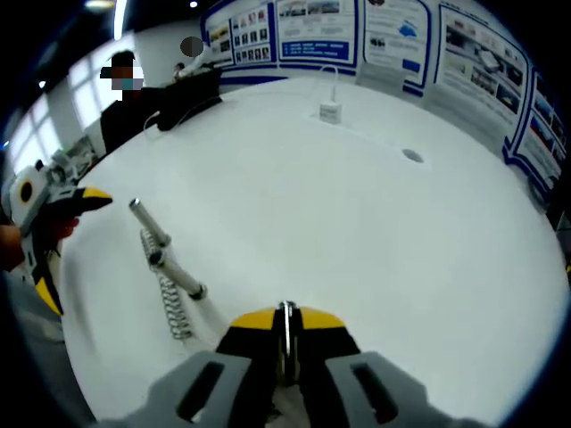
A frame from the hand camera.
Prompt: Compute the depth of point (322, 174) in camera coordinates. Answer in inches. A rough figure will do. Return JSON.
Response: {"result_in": 8}

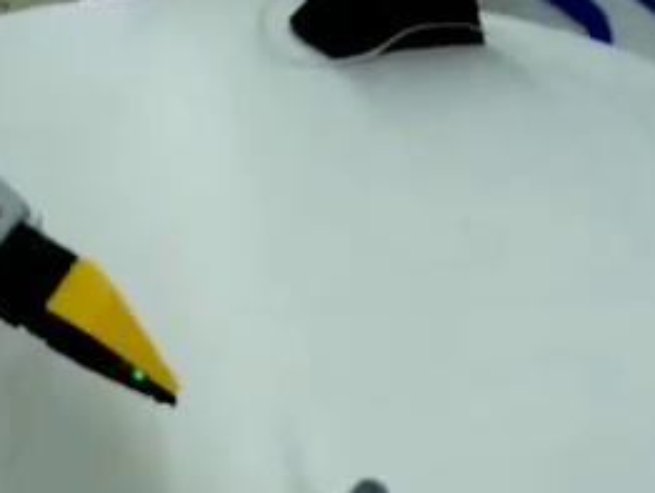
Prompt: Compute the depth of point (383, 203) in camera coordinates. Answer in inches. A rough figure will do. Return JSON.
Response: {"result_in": 12}

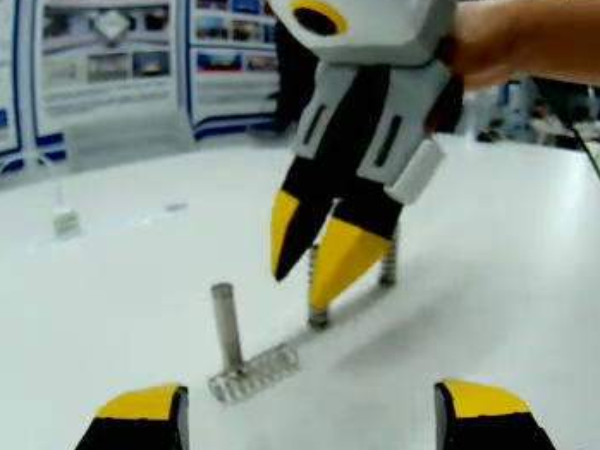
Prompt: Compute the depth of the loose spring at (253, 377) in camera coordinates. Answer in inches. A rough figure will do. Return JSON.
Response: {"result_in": 8}

